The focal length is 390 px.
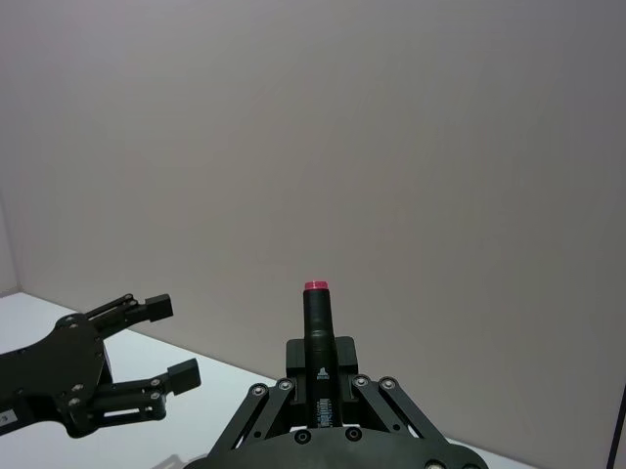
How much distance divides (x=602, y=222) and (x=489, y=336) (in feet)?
0.440

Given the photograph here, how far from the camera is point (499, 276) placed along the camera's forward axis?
33.5 cm

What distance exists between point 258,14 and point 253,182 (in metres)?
0.174

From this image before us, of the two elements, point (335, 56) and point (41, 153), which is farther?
point (41, 153)

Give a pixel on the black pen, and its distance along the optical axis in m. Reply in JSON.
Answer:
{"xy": [316, 331], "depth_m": 0.152}

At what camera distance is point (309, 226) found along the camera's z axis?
42.3cm

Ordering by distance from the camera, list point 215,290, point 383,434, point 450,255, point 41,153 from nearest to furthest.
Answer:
point 383,434
point 450,255
point 215,290
point 41,153

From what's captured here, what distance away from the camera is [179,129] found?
488 millimetres

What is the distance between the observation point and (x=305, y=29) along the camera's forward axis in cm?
36.8

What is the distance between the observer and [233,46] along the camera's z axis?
1.362ft

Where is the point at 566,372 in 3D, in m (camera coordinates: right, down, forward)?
(0.220, 0.118, 0.327)

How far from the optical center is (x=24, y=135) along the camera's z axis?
2.263ft

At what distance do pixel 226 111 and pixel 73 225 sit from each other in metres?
0.416

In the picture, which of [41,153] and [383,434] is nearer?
[383,434]

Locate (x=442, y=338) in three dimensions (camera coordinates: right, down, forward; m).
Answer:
(0.130, 0.102, 0.377)

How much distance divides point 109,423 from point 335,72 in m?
0.331

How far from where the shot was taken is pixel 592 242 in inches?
11.56

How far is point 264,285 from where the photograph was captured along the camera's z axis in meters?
0.480

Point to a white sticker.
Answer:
(9, 419)
